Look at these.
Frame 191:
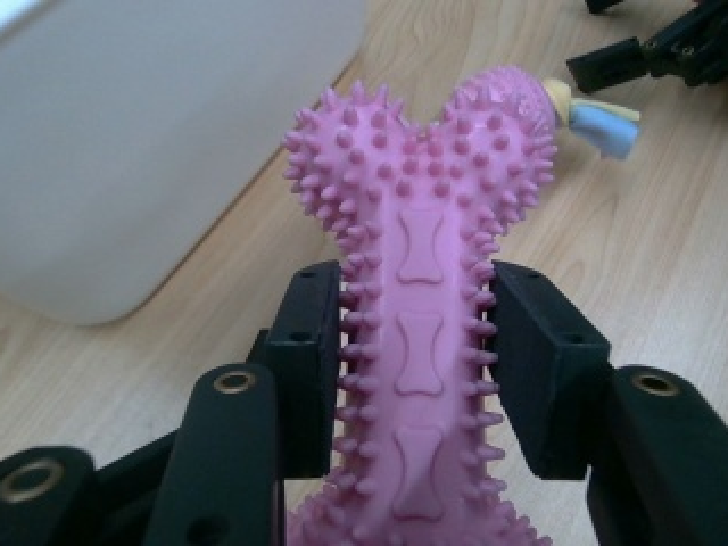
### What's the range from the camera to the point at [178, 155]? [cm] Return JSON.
{"result_cm": 19.7}

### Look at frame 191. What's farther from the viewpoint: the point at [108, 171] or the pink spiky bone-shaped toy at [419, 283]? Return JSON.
{"result": "point at [108, 171]"}

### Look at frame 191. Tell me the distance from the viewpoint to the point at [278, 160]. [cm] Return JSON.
{"result_cm": 27.9}

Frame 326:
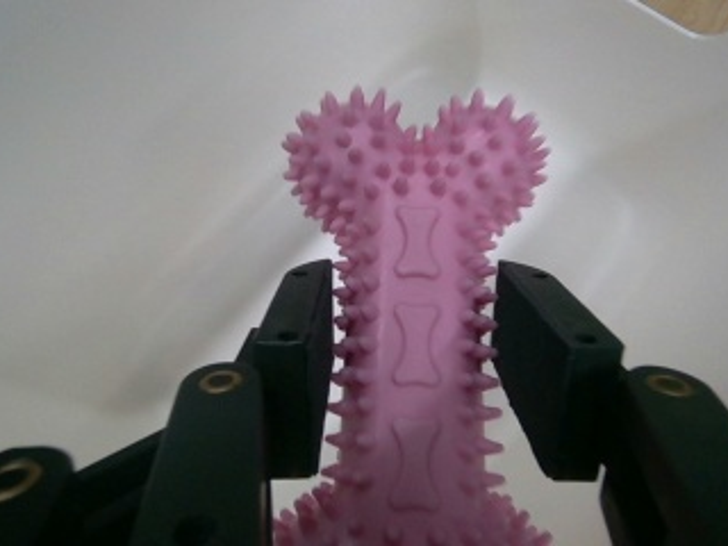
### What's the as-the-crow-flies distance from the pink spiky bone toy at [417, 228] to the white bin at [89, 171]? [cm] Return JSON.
{"result_cm": 12.8}

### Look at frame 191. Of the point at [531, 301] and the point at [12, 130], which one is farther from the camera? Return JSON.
{"result": "point at [12, 130]"}

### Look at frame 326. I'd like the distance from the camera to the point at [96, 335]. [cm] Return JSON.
{"result_cm": 20.5}

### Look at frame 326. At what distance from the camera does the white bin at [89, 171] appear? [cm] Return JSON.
{"result_cm": 16.1}

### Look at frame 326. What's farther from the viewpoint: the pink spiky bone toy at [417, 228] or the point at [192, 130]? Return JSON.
{"result": "point at [192, 130]"}

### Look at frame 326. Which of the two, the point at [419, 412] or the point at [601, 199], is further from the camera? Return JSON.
{"result": "point at [601, 199]"}

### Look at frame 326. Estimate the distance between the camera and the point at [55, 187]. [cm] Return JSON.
{"result_cm": 15.5}

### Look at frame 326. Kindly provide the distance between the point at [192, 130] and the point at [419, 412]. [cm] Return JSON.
{"result_cm": 15.1}

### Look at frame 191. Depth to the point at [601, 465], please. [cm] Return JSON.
{"result_cm": 6.9}

